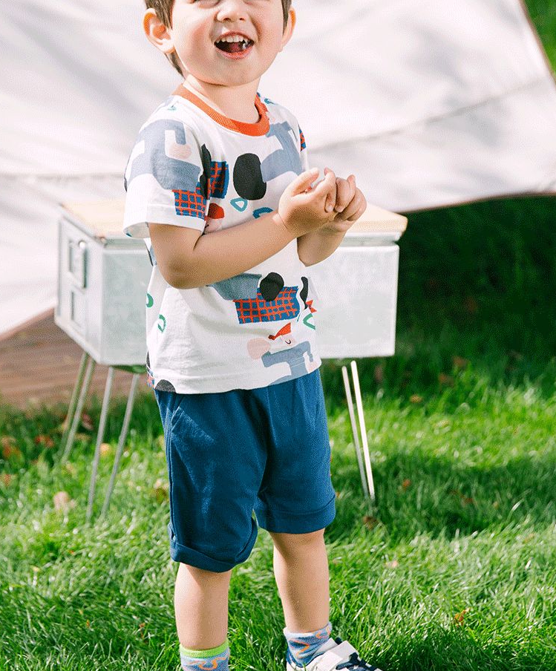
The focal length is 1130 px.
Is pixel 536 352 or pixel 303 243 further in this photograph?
pixel 536 352

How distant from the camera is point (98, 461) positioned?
3.14 meters

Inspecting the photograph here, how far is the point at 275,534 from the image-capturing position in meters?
2.26

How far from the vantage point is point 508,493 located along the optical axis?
3261 mm

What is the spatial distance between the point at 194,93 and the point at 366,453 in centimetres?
140

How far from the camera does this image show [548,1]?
6750 millimetres

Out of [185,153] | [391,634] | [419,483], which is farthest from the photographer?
[419,483]

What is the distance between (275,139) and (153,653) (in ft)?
3.85

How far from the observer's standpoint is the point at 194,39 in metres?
1.96

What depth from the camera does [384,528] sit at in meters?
3.04

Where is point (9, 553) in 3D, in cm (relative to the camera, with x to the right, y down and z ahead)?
(-69, 56, 293)

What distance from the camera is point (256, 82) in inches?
81.3

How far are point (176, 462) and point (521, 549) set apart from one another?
1203 mm

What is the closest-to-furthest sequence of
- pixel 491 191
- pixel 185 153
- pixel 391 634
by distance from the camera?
pixel 185 153 → pixel 391 634 → pixel 491 191

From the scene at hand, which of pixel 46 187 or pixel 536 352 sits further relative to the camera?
pixel 536 352

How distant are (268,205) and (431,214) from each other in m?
3.59

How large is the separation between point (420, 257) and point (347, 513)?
251cm

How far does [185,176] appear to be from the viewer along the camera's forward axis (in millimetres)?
1931

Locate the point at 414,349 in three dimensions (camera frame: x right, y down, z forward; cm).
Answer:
(54, 5, 448)

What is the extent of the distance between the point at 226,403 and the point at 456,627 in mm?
885

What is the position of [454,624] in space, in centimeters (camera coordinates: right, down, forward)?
(40, 65, 258)

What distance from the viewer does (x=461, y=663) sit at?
2424 mm

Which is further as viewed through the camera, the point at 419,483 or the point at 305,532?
the point at 419,483
